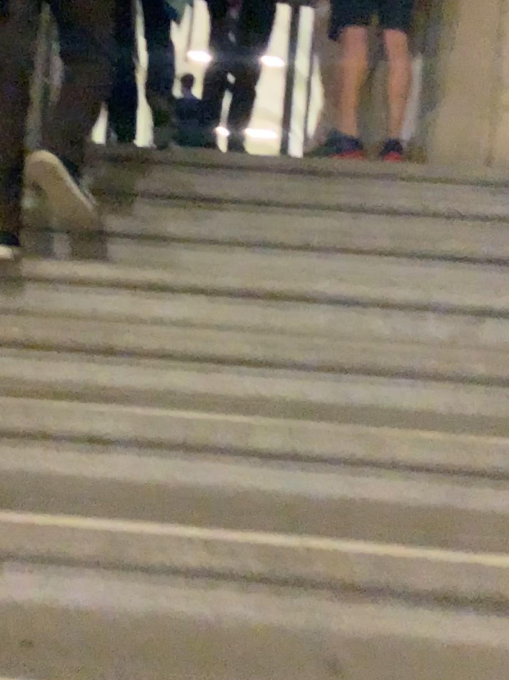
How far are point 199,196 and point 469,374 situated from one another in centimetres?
135

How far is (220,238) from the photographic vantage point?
9.84 feet

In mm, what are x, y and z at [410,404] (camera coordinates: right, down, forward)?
(391, 159, 2279)

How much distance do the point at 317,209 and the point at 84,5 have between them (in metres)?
1.19

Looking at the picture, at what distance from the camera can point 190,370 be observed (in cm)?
230

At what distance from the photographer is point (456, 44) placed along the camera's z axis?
3.91 metres

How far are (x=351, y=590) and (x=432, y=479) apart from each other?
1.67 ft

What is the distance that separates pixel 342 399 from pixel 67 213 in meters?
0.88

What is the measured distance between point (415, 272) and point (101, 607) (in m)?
1.61

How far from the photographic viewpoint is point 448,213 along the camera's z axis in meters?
3.25

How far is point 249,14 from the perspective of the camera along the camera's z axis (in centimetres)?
417

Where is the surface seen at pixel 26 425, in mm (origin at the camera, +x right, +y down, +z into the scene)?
(-518, 192, 2029)

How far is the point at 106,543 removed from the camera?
172 cm

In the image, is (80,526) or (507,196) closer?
(80,526)

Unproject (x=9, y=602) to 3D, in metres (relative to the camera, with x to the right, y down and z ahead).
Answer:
(-0.44, 0.46, 1.61)

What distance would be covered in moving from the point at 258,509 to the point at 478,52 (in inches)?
102

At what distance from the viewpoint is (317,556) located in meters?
1.71

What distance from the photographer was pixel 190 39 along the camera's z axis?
148 inches

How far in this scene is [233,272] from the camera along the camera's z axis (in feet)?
9.10
